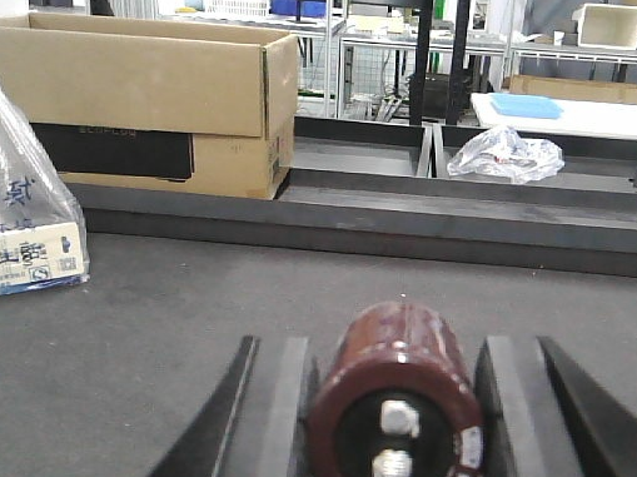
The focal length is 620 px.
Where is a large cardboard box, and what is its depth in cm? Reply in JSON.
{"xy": [147, 104], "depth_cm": 87.1}
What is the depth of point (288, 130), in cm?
106.9
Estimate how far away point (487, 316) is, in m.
0.777
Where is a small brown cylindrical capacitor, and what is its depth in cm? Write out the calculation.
Position in the image: (393, 426)
Edge pixels: (309, 415), (481, 415)
Span in pixels = 481 - 309 = 172 px
True span ≈ 2.8 cm
Depth = focal length · true span / span in pixels = 620 · 2.8 / 172 = 10.1 cm
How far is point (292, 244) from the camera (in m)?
0.916
